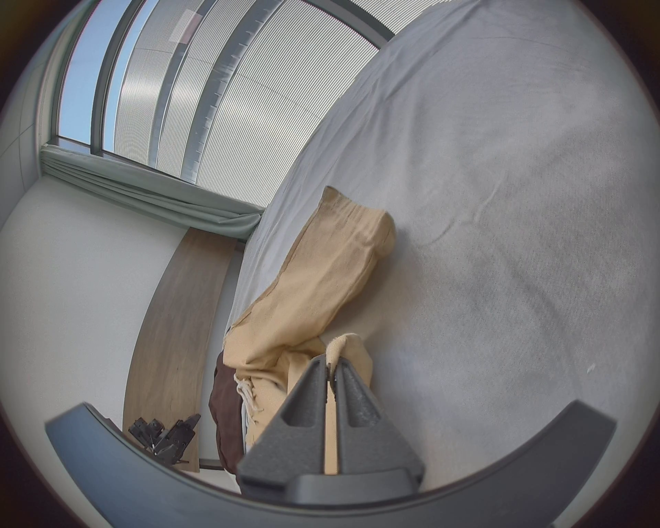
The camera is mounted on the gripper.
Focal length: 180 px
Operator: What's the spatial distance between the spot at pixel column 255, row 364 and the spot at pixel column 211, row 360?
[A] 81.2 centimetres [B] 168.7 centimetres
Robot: A
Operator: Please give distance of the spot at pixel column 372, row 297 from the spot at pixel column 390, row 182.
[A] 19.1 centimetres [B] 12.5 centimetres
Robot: B
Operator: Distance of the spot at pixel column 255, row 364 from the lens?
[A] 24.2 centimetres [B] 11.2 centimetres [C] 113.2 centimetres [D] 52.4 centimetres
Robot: A
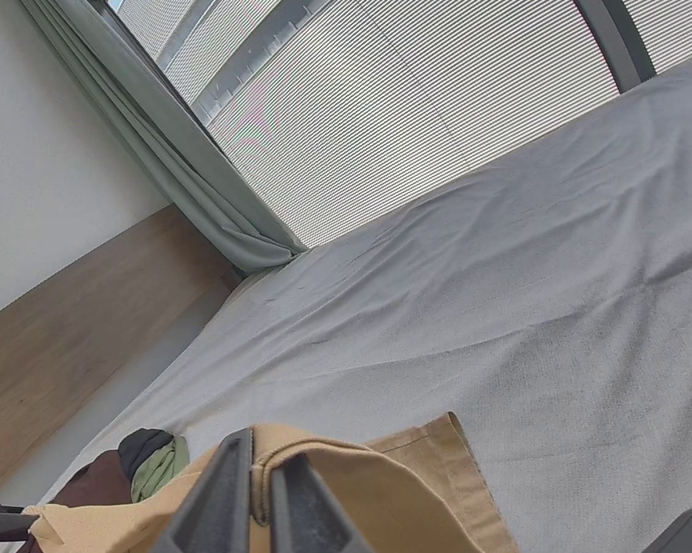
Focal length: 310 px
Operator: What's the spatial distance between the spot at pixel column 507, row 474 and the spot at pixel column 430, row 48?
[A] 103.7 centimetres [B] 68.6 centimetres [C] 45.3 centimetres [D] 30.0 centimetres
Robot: A
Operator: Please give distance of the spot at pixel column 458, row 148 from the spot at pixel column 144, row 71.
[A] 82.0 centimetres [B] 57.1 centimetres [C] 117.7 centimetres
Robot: C
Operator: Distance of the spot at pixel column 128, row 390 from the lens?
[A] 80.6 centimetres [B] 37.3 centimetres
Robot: A
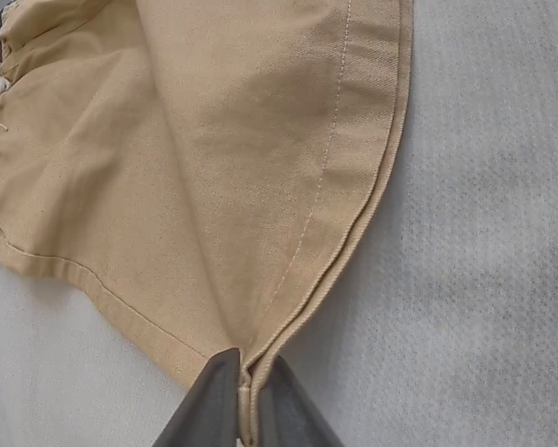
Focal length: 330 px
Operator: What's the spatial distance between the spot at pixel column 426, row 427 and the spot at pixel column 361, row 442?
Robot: 1.8 centimetres
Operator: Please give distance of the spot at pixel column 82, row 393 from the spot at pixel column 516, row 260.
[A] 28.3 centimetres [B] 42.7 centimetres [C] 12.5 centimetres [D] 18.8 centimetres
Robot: D
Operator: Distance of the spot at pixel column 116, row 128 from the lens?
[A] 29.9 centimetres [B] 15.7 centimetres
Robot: B
